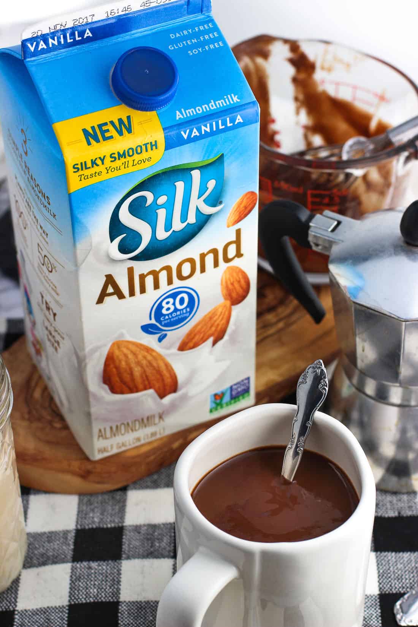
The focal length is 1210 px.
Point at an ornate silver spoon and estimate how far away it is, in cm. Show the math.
Location: (304, 414)
Edges: (286, 478), (320, 359)
Size in the image = √((320 − 286)² + (478 − 359)²) = 124 px
Physical size ≈ 6.1 cm
Depth = focal length × physical size / size in the image = 1210 × 6.1 / 124 = 59.5 cm
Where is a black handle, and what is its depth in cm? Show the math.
Location: (283, 251)
Edges: (274, 201), (317, 323)
Size in the image = √((317 − 274)² + (323 − 201)²) = 129 px
Physical size ≈ 7.9 cm
Depth = focal length × physical size / size in the image = 1210 × 7.9 / 129 = 74.1 cm
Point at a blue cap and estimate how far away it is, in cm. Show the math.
Location: (144, 78)
Edges: (112, 71), (176, 86)
Size in the image = √((176 − 112)² + (86 − 71)²) = 66 px
Physical size ≈ 3.4 cm
Depth = focal length × physical size / size in the image = 1210 × 3.4 / 66 = 62.3 cm
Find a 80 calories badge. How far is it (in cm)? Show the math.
Location: (171, 311)
Edges: (147, 333), (195, 290)
Size in the image = √((195 − 147)² + (333 − 290)²) = 64 px
Physical size ≈ 3.6 cm
Depth = focal length × physical size / size in the image = 1210 × 3.6 / 64 = 68.1 cm
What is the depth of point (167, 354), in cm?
69.7
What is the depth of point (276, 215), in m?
0.720
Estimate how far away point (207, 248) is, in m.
0.667
